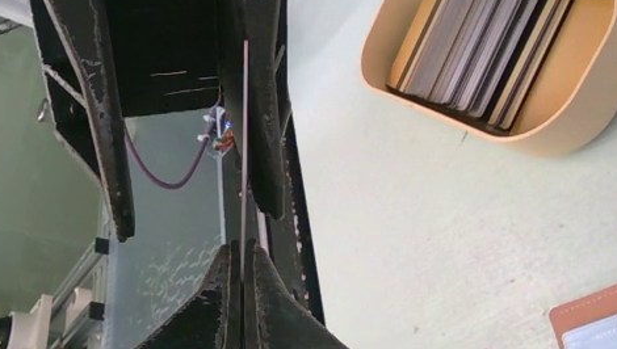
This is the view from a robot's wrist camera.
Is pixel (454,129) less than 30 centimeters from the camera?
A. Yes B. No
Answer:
B.
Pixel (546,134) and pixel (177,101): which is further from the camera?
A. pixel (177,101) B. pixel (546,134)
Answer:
B.
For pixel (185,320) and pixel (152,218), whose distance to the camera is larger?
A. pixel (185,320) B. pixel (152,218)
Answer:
B.
